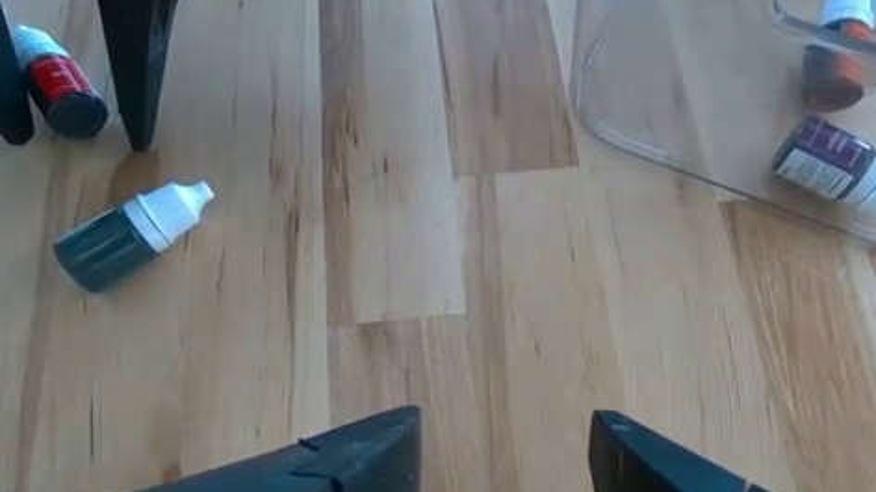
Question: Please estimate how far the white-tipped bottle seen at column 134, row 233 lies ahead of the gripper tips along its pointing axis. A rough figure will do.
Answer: 0.09 metres

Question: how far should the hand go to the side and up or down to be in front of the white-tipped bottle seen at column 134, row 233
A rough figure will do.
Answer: 0.11 metres left, then 0.02 metres up

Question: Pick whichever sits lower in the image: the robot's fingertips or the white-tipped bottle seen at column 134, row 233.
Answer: the robot's fingertips

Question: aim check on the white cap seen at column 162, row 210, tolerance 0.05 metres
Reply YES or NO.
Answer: NO

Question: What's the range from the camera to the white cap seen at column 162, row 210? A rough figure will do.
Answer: 0.19 metres

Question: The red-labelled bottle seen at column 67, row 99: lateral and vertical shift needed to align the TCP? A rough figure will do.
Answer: 0.14 metres left, then 0.06 metres up

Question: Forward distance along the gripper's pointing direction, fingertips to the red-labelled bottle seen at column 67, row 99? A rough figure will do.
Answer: 0.12 metres

